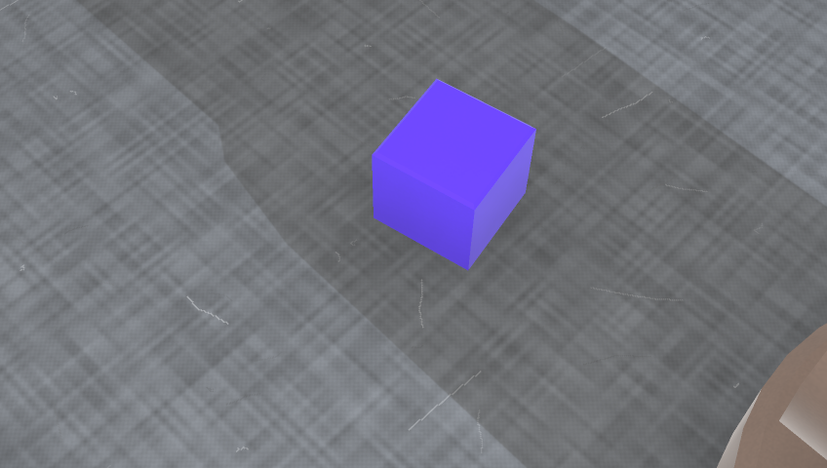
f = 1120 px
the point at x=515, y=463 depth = 287 millimetres
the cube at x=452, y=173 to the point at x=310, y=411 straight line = 73 millimetres
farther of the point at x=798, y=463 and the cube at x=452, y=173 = The cube at x=452, y=173
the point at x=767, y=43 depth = 367 millimetres
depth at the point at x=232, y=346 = 304 millimetres
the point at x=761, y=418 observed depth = 259 millimetres
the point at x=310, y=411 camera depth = 294 millimetres
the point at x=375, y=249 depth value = 322 millimetres
